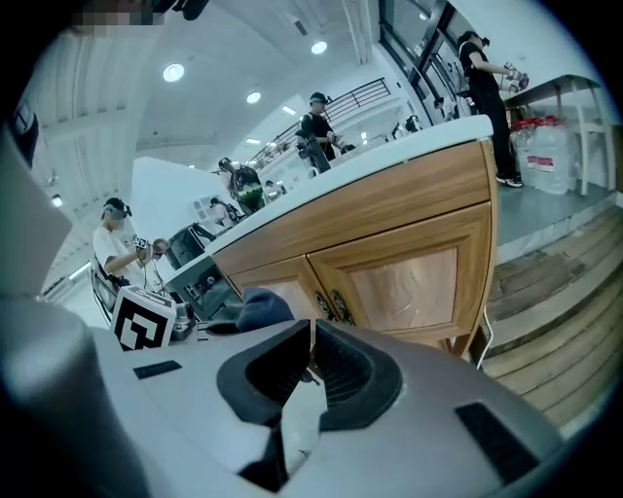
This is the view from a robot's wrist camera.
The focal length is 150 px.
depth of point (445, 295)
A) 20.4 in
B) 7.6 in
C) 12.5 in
B
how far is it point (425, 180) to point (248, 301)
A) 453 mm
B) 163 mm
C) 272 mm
C
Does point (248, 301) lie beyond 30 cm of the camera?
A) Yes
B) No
B
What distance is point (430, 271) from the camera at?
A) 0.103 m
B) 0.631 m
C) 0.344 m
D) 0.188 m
D
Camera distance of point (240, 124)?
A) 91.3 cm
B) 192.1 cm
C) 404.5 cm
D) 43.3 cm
C
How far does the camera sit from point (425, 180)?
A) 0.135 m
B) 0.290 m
A
